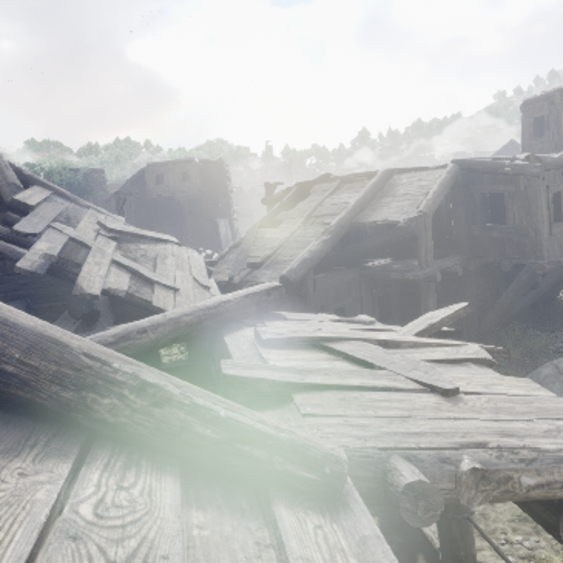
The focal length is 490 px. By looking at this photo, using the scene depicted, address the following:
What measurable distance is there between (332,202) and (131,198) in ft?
111

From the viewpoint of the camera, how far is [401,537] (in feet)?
24.6

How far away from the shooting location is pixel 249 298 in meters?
7.12

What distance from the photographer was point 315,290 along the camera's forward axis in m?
14.7

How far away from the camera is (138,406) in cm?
245

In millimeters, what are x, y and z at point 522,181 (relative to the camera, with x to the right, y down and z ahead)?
(6829, -2861, 14222)

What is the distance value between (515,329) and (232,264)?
30.3 feet

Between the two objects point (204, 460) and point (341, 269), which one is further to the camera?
point (341, 269)

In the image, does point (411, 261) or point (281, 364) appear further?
point (411, 261)

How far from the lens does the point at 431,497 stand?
3.15m

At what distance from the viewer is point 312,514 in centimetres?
254

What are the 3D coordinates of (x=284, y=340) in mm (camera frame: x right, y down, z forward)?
(26, 690, 5838)

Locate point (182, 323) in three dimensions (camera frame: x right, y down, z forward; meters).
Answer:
(-1.26, 0.53, 6.24)

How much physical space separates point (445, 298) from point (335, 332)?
36.9 feet

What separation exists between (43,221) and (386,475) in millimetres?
7703

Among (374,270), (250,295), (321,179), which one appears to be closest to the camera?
(250,295)

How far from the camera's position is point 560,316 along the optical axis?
17488 mm

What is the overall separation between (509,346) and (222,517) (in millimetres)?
13918

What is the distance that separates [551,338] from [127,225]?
13.3 m

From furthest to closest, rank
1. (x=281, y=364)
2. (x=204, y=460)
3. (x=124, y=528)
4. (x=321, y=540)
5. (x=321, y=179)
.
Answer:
1. (x=321, y=179)
2. (x=281, y=364)
3. (x=204, y=460)
4. (x=321, y=540)
5. (x=124, y=528)

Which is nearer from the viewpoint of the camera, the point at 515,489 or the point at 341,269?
the point at 515,489

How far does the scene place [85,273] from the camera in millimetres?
7580

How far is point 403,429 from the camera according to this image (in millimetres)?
3768
